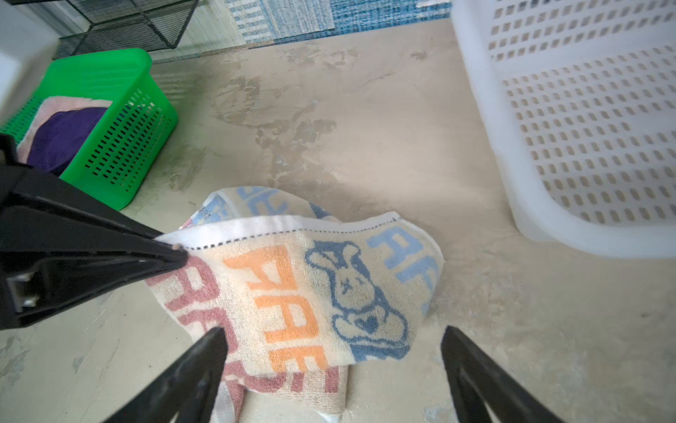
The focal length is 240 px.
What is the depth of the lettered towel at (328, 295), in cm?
17.1
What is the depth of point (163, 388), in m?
0.065
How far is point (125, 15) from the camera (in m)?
0.492
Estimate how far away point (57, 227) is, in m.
0.112
